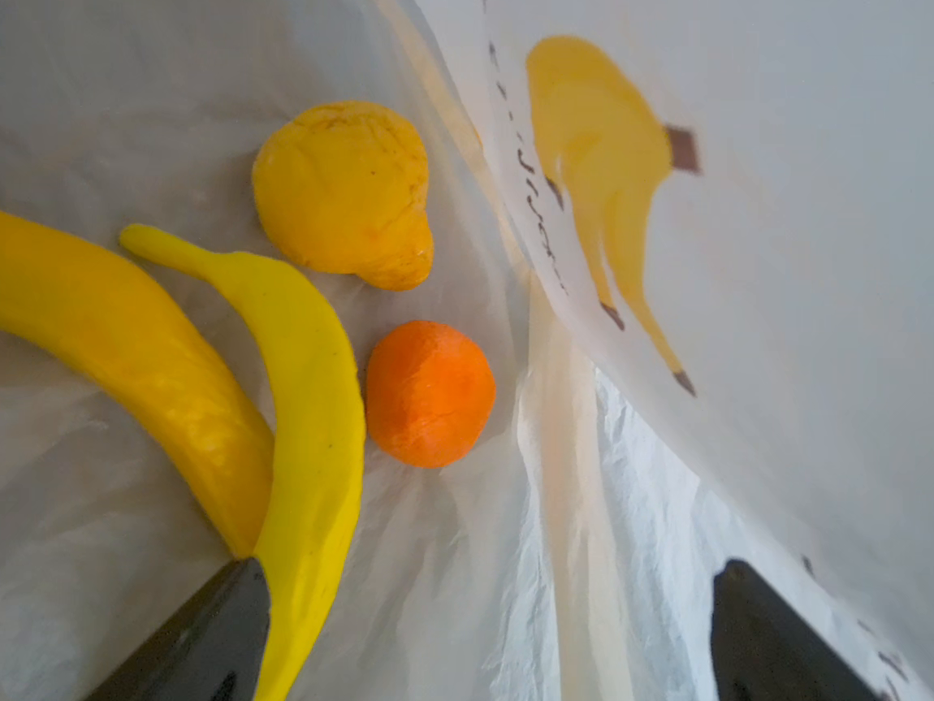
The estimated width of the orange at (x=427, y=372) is 57 mm.
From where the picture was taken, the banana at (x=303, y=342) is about 167 mm away.
